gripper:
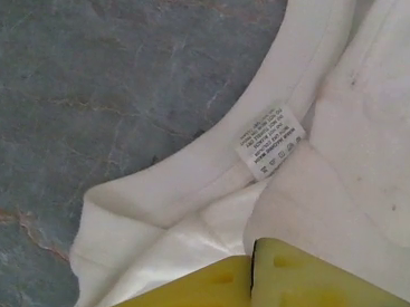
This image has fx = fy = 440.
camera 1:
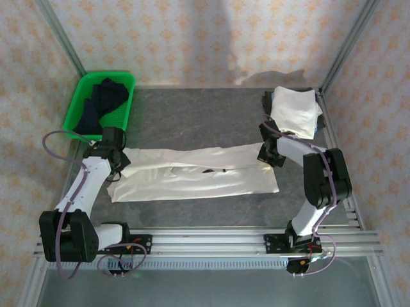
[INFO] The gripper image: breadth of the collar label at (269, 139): 2.9 cm
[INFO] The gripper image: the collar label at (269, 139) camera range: 19.1 cm
